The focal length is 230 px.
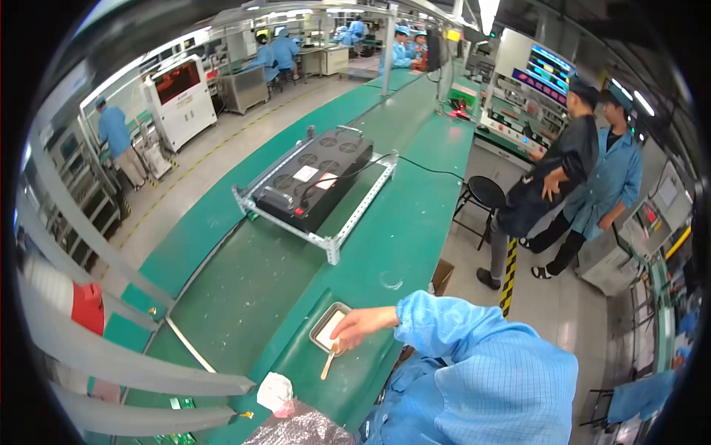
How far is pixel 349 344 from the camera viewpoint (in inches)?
17.46

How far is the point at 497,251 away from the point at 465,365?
1.34 metres

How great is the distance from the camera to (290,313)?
629mm

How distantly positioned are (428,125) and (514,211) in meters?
0.85

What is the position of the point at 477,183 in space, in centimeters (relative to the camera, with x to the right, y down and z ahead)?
(82.0, -34.9, 147.8)

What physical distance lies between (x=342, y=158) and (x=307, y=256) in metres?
0.38

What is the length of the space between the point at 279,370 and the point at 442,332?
1.539 feet

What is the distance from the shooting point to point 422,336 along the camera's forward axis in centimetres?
37.0

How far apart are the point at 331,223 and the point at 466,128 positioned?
1.28 metres

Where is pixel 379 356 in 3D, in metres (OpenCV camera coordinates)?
(0.040, 0.346, 0.558)

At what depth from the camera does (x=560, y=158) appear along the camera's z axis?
0.67 m

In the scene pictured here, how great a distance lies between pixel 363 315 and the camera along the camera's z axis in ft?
1.32

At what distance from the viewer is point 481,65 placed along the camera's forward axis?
217.4 cm

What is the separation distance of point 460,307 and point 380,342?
316 millimetres

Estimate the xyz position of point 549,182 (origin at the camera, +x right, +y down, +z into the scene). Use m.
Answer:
(0.893, -0.232, 0.806)

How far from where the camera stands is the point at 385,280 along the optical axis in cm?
71.0

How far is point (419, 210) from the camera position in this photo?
89.4cm

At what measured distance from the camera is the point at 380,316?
1.288 ft
